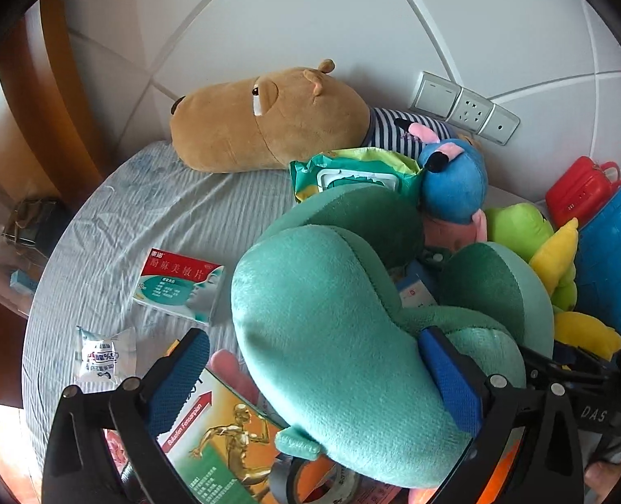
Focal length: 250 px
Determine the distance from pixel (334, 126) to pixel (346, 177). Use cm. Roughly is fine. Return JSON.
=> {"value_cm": 7}
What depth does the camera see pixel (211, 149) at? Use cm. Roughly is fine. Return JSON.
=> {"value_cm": 30}
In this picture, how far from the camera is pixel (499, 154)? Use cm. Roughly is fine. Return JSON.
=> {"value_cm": 43}
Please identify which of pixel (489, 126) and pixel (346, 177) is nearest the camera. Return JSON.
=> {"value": "pixel (346, 177)"}
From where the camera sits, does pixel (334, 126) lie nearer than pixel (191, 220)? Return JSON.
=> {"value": true}
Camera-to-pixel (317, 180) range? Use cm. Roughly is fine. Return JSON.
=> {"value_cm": 29}
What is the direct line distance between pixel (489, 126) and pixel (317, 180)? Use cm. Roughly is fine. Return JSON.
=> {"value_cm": 40}
